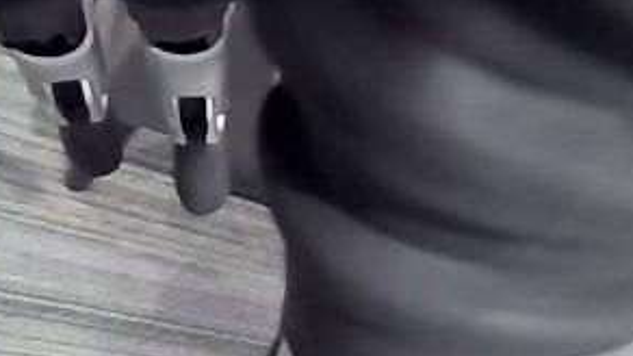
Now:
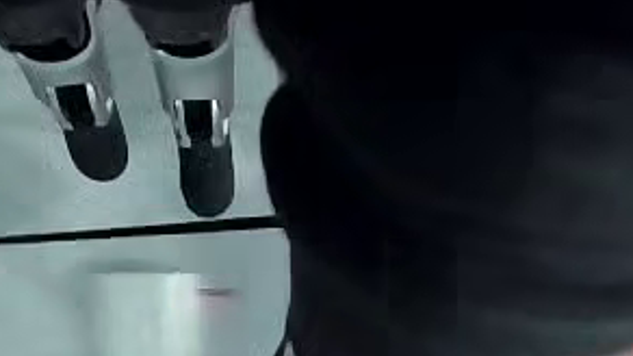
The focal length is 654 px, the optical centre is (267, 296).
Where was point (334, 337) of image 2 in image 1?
on the gripper
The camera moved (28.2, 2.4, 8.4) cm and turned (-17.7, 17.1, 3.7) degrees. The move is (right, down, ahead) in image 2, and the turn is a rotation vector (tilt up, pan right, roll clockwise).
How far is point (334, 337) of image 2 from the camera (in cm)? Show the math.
Same point in image 1: it moves with the camera, so can't triangulate
Depth ≈ 8.3 cm
